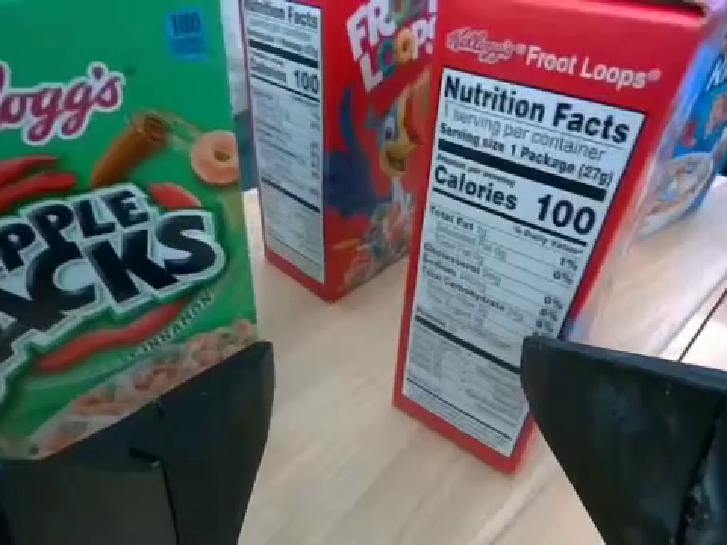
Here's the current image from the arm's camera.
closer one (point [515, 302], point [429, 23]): point [515, 302]
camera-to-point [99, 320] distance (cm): 10
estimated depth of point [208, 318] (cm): 12
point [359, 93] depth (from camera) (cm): 15
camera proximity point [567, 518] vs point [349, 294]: point [567, 518]
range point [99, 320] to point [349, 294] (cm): 12
